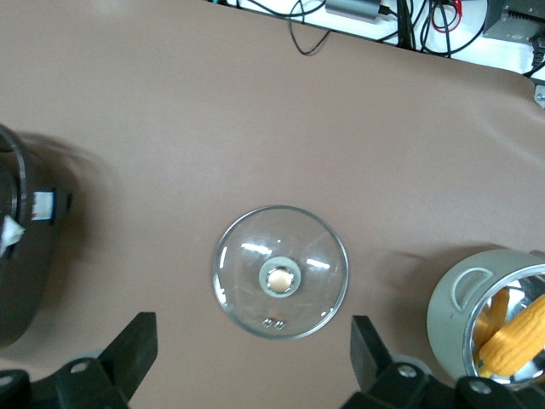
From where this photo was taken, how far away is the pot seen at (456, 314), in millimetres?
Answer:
I'd estimate 474 mm.
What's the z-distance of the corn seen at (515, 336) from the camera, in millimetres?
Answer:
490 mm from the camera.
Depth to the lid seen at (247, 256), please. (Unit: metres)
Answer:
Depth: 0.593 m.
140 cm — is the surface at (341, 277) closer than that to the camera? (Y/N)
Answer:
Y
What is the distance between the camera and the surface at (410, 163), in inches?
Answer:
Roughly 23.2 in.
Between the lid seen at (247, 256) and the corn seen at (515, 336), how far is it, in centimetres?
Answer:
I'd say 43.6 cm.
